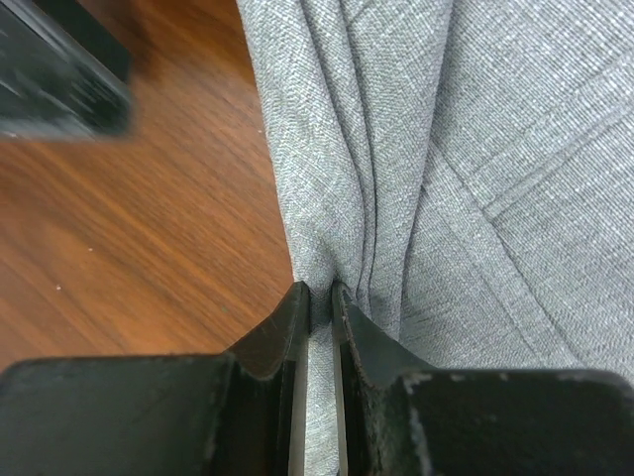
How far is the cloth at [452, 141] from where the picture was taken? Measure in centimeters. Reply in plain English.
The distance between the lens and the cloth is 12.1 cm.
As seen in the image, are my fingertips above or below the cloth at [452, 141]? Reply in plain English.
In the image, the fingertips are below the cloth at [452, 141].
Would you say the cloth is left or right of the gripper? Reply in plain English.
From the hand's current position, the cloth is to the right.
